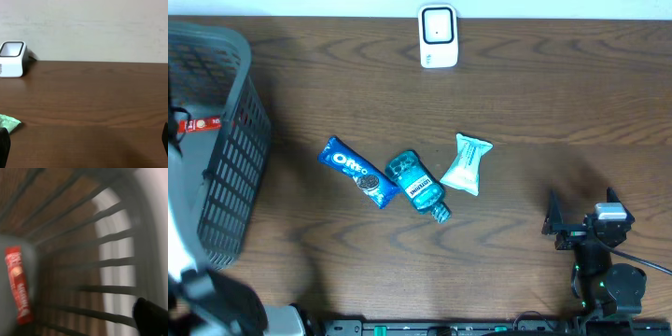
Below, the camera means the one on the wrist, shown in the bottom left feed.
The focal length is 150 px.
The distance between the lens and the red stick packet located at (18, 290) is 283 mm.
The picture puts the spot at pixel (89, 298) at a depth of 249 mm.
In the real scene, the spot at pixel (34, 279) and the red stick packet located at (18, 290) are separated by 41 mm, point to point.
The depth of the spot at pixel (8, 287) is 273 mm.
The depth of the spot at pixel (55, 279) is 293 mm.
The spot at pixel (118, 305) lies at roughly 222 mm from the camera.
